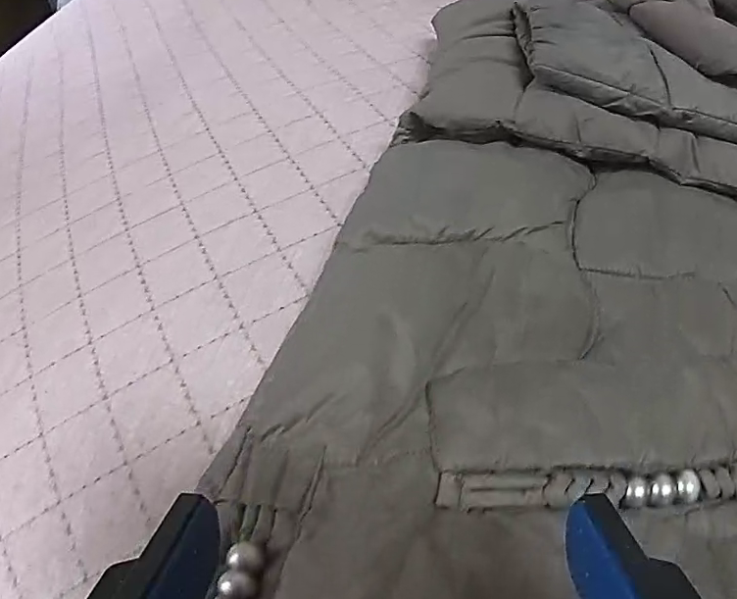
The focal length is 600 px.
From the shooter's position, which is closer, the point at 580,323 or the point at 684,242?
the point at 580,323

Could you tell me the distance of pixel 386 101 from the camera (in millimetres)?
396

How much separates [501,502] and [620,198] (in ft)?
0.546

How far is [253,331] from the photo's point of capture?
0.867ft

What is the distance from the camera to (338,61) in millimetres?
444

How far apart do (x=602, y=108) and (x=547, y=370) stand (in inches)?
6.17

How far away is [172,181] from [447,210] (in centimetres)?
18.0

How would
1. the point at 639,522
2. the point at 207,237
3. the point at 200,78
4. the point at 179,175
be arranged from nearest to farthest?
the point at 639,522
the point at 207,237
the point at 179,175
the point at 200,78

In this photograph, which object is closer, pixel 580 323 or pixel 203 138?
pixel 580 323

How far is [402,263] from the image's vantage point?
240 millimetres

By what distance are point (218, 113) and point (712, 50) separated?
321mm

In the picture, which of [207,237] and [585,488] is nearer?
[585,488]

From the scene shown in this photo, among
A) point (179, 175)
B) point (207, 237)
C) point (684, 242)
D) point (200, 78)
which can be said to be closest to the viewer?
point (684, 242)

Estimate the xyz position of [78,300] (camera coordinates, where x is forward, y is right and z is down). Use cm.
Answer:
(28.6, -14.9, -0.1)

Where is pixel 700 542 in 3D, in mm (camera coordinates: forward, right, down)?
(156, 103, 74)

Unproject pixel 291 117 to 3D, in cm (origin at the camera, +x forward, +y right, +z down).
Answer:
(38.9, -5.2, -12.2)

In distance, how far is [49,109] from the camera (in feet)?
1.488

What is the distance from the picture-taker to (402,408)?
0.199 meters

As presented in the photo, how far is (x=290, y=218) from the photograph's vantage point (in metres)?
0.317

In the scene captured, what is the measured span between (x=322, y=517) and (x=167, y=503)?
2.83 inches

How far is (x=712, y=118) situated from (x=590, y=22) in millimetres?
91

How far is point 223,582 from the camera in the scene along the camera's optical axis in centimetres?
16.4

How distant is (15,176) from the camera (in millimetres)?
382
